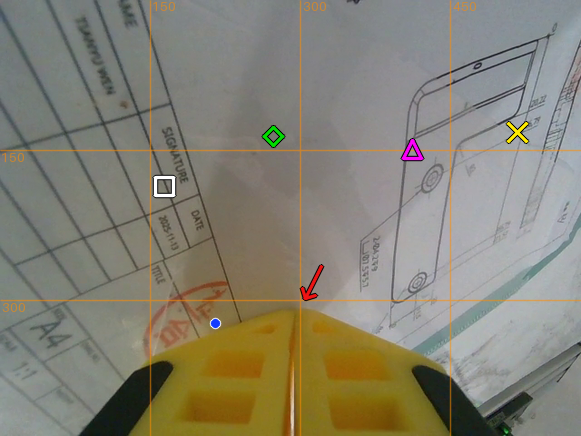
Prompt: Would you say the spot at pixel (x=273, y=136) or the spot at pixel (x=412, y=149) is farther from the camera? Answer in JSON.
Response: {"answer": "spot at pixel (x=412, y=149)"}

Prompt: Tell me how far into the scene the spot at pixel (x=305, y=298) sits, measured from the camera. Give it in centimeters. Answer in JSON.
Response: {"answer_cm": 10}

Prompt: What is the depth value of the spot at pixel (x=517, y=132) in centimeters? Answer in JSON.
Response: {"answer_cm": 11}

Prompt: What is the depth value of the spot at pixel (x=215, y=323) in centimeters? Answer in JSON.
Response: {"answer_cm": 8}

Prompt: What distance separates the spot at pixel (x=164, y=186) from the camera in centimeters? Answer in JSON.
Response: {"answer_cm": 6}

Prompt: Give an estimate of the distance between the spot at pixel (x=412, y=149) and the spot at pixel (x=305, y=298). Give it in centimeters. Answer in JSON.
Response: {"answer_cm": 5}

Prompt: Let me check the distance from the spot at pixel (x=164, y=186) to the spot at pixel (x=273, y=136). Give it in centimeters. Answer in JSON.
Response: {"answer_cm": 2}

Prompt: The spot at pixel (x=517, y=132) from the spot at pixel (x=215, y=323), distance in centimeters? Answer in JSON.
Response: {"answer_cm": 11}

